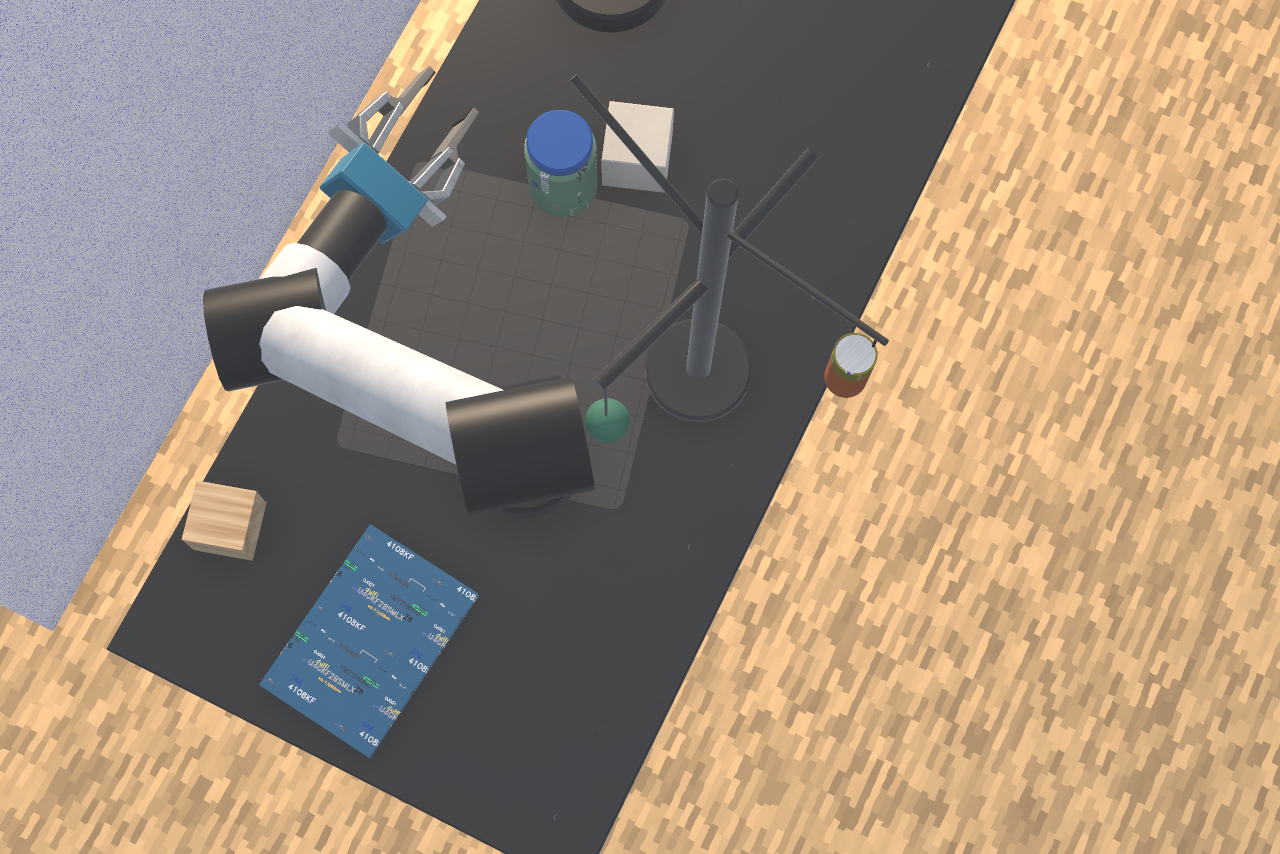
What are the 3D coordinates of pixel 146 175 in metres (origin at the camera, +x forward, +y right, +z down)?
(2.200, -0.596, -0.304)

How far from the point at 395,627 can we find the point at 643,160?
21.40 inches

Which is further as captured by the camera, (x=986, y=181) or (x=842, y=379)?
(x=986, y=181)

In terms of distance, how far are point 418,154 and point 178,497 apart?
0.985 meters

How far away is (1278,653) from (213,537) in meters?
1.606

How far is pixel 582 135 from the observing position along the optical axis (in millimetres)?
1729

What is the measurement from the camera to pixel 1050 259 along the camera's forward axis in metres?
2.752

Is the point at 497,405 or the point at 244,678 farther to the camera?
the point at 244,678

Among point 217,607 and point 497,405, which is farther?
point 217,607

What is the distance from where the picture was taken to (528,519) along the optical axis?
68.99 inches

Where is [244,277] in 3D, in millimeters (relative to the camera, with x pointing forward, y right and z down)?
(2672, -580, -219)

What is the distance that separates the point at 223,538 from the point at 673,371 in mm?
456

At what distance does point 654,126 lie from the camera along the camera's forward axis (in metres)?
1.790

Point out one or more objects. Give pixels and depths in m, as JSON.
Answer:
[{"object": "battery", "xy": [850, 365], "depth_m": 1.347}, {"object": "cube", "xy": [648, 135], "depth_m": 1.788}]

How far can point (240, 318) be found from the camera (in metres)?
1.503

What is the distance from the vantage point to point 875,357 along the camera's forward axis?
1.349 m

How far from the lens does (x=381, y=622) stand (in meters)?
1.715

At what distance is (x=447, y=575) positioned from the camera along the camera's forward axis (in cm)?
172.7
